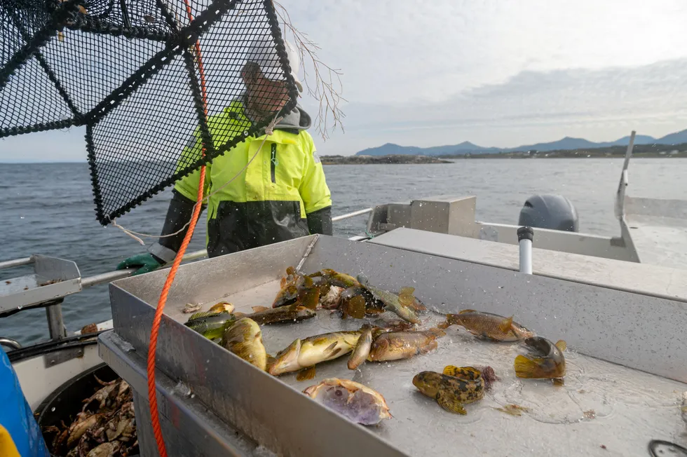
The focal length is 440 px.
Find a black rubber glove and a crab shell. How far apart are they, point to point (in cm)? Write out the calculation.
Black rubber glove: pixel (141, 263), depth ≈ 167.9 cm
Crab shell: pixel (350, 400), depth ≈ 84.5 cm
Gap in the image plane ≈ 80.9 cm
Depth gap = 167.9 − 84.5 = 83.4 cm
Straight-line distance = √(gap in the image plane² + depth gap²) = √(80.9² + 83.4²) = 116.2 cm
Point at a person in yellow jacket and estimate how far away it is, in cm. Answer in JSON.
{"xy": [264, 181], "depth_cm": 178.2}
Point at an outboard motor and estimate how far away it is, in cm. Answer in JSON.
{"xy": [549, 213], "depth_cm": 337.5}
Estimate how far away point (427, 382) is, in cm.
91.2
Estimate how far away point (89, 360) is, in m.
1.586
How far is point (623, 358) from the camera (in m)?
1.009
